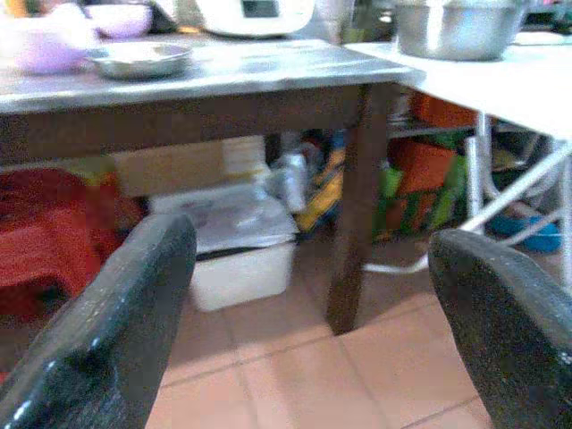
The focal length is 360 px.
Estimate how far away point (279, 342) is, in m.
1.011
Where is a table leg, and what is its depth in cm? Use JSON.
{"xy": [366, 149], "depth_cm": 71.1}
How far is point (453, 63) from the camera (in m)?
0.731
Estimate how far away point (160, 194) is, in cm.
108.0
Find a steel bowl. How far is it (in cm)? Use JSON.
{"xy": [458, 30], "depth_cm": 68.5}
